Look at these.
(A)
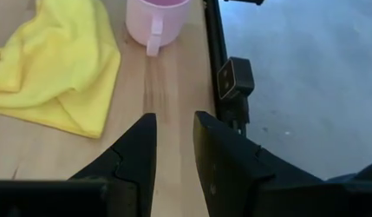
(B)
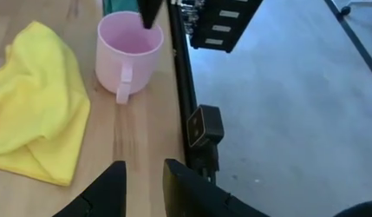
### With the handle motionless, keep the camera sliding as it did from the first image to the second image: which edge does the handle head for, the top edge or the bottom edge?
the bottom edge

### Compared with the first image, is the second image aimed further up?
yes

